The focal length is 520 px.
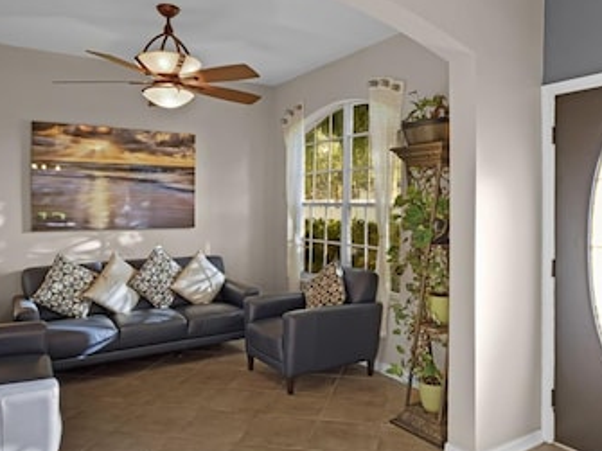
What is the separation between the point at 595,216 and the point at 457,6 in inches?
54.4

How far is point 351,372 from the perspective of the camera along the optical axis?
4.48m

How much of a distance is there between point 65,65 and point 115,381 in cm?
296

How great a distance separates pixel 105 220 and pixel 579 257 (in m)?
4.19

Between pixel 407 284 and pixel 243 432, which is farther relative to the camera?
pixel 407 284

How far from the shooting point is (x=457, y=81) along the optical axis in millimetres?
2841

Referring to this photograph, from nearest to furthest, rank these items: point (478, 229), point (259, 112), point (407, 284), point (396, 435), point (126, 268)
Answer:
point (478, 229), point (396, 435), point (407, 284), point (126, 268), point (259, 112)

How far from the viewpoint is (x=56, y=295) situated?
4.55m

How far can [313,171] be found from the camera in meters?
5.48

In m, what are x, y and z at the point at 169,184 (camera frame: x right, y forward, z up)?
(-1.36, 5.51, 0.44)

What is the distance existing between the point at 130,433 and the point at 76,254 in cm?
229

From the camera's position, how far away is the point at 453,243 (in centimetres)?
294

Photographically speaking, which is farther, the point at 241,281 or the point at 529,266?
the point at 241,281

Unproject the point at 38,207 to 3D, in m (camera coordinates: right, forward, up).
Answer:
(-2.41, 4.93, 0.18)

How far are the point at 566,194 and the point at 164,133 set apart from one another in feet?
13.0

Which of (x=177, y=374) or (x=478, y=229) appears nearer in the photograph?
(x=478, y=229)

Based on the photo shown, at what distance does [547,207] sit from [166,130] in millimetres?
3881

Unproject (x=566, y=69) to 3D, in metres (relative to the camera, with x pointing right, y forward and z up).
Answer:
(1.54, 2.89, 0.90)

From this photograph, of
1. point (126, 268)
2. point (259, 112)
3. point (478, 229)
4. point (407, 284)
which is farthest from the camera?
point (259, 112)

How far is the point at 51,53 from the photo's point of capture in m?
4.94

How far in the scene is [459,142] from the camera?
2.86 m

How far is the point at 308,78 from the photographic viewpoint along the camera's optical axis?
5.39m

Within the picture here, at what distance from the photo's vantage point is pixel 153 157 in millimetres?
5420
